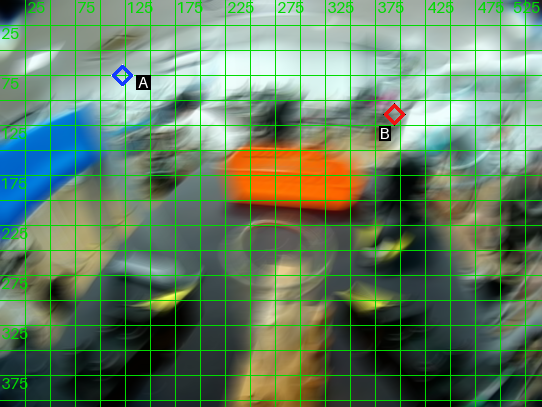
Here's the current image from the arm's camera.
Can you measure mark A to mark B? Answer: 6.45 m.
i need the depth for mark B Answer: 3.61 m.
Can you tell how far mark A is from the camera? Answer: 3.31 m.
